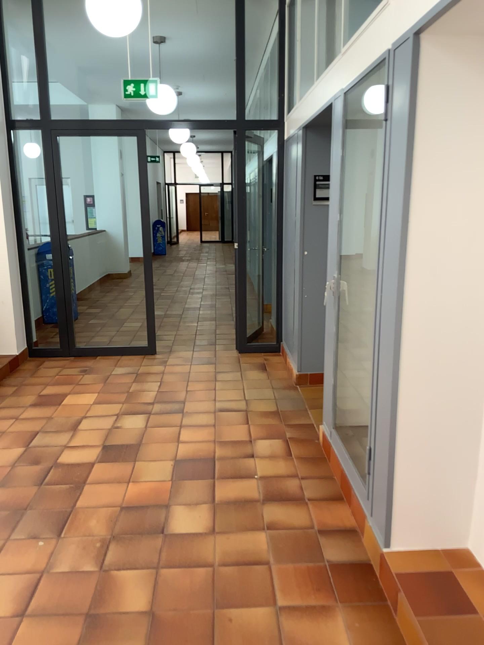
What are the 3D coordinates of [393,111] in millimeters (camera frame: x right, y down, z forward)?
(577, -775, 2029)

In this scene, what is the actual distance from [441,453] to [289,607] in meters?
0.88

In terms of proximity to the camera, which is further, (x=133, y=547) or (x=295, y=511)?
(x=295, y=511)

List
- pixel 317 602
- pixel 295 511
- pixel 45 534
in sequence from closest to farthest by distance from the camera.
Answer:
pixel 317 602 < pixel 45 534 < pixel 295 511

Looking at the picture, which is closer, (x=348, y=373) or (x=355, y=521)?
(x=355, y=521)

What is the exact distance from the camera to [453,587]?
2070 millimetres

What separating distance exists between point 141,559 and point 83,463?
103 centimetres

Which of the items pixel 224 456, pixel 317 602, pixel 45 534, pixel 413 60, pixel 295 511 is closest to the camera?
pixel 413 60

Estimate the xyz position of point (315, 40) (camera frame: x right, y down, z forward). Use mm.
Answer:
(453, -1683, 3275)

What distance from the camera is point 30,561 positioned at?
93.9 inches

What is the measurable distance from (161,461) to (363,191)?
6.76 feet

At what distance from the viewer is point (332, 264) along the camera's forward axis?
333 cm

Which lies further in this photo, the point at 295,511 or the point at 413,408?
the point at 295,511

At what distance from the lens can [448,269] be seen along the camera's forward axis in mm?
2078

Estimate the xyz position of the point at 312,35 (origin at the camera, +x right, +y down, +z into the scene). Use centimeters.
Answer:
(44, -174, 332)

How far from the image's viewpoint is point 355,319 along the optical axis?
3.38 metres

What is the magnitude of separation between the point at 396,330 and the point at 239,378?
2809mm

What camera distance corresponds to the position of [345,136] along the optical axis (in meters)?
3.18

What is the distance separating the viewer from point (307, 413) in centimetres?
407

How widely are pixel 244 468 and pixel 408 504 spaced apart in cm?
117

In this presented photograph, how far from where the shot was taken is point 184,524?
2.67m

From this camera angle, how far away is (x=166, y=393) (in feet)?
14.7

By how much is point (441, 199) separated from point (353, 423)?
1813mm
